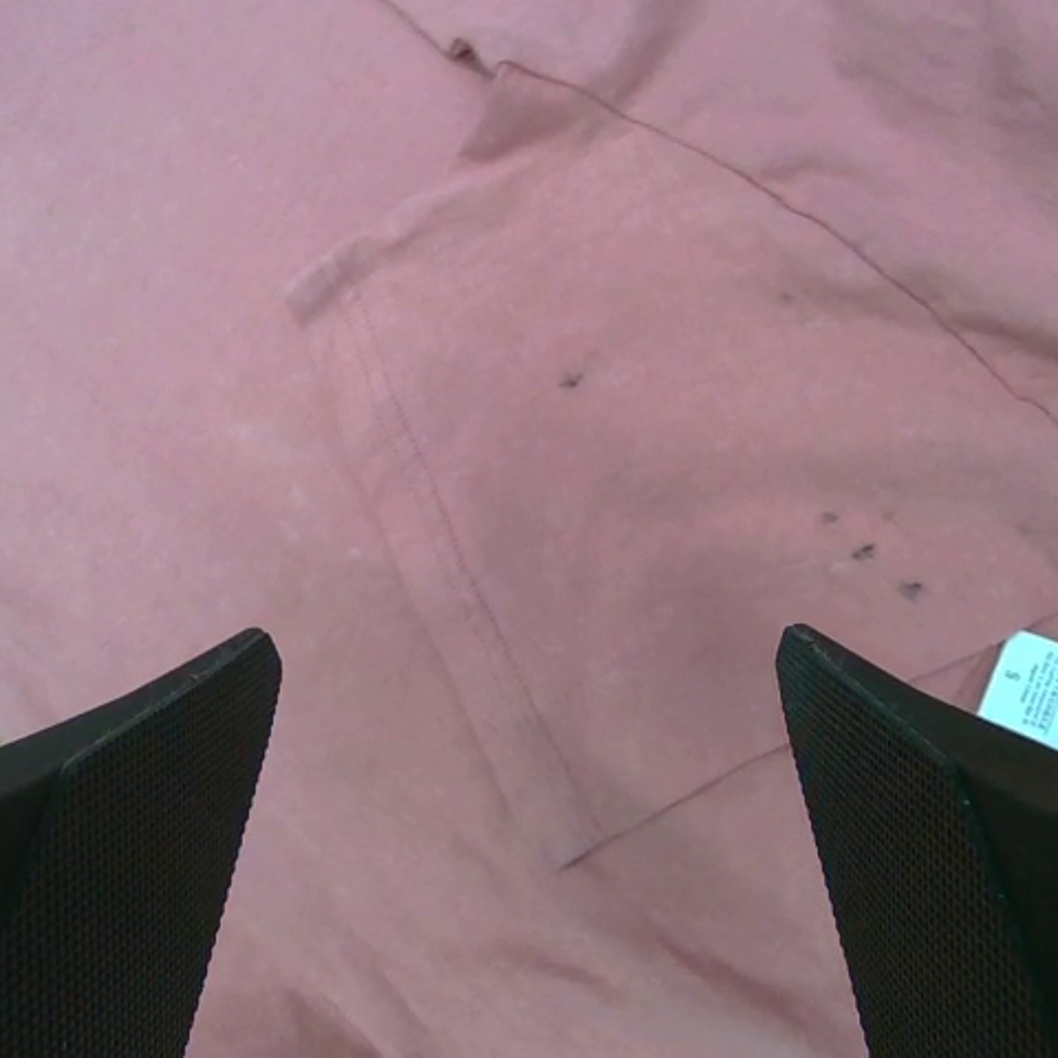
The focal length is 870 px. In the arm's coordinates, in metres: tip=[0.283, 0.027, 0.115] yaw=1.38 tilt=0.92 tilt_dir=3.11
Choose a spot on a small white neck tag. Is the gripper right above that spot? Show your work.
Small white neck tag: at (1048, 693)
Going straight down, the gripper lands at: (604, 614)
Gap right in the picture ≈ 0.115 m
Gap up in the picture ≈ -0.020 m
Picture right, in the arm's axes = (cos(yaw), sin(yaw)) = (cos(1.38), sin(1.38)) = (0.190, 0.982)
Picture up, in the arm's axes = (-sin(yaw), cos(yaw)) = (-0.982, 0.190)
Move = gap right × picture right + gap up × picture up = 0.115 × (0.190, 0.982) + (-0.020) × (-0.982, 0.190) = (0.041, 0.109) m
Target = tip + move = (0.283, 0.027) + (0.041, 0.109) = (0.324, 0.136) m
Distance to move = √(0.041² + 0.109²) = 0.116 m
Lined up (within 0.02 m)? 0.116 ≥ 0.02, so no
